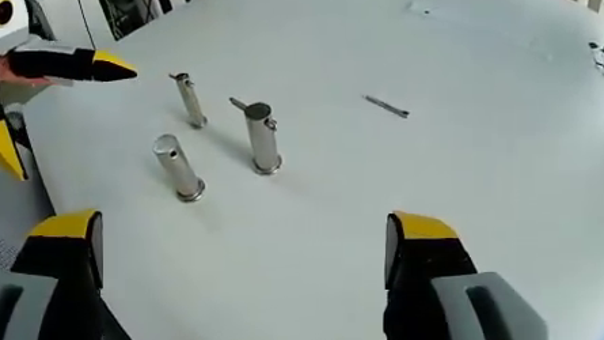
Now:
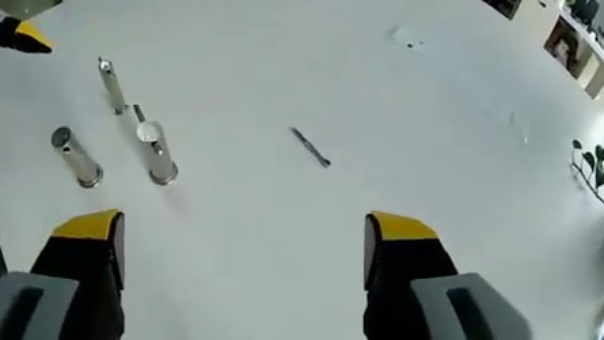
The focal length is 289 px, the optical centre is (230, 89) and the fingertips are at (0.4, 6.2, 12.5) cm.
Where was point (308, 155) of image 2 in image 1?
[387, 113]
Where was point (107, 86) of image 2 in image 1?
[185, 100]
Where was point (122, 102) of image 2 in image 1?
[200, 115]
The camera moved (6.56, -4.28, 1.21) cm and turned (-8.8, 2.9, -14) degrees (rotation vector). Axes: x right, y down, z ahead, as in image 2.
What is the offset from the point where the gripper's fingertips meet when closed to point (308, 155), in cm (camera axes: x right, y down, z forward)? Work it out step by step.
In image 1: (387, 113)
Lens distortion: too large to triangulate
Estimated depth ≈ 25.9 cm
Right of the camera ≈ 7.2 cm
Down from the camera ≈ 6.2 cm
From the fingertips = (right, down, depth) − fingertips = (7.2, 6.2, 25.9) − (0.4, 6.2, 12.5) = (6.8, 0.0, 13.4) cm
Is that point where the fingertips would close? no
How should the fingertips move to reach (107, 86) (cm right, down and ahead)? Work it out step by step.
In image 1: (185, 100)
Lens distortion: too large to triangulate
Estimated depth ≈ 25.9 cm
Right of the camera ≈ -11.8 cm
Down from the camera ≈ -0.3 cm
From the fingertips = (right, down, depth) − fingertips = (-11.8, -0.3, 25.9) − (0.4, 6.2, 12.5) = (-12.2, -6.5, 13.4) cm
Is that point where the fingertips would close? no
